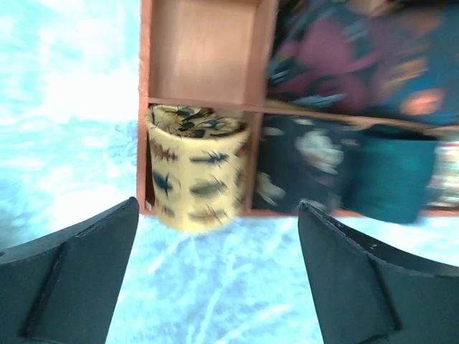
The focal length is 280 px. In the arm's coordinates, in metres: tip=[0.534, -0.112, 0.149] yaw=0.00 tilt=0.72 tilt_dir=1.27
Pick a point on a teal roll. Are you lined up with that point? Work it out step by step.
Teal roll: pixel (391, 180)
Where the gripper would land if it went straight down: (206, 190)
Offset right in the image ≈ 0.154 m
Offset up in the image ≈ -0.002 m
Image right, in the arm's axes = (cos(yaw), sin(yaw)) = (cos(0.00), sin(0.00)) = (1.000, 0.000)
Image up, in the arm's axes = (-sin(yaw), cos(yaw)) = (0.000, 1.000)
Move = offset right * image right + offset up * image up = 0.154 * (1.000, 0.000) + (-0.002) * (0.000, 1.000) = (0.154, -0.002) m
New position = tip + move = (0.534, -0.112) + (0.154, -0.002) = (0.688, -0.114) m
Distance to move = sqrt(0.154^2 + (-0.002)^2) = 0.154 m
Lined up (within 0.02 m)? 0.154 >= 0.02, so no
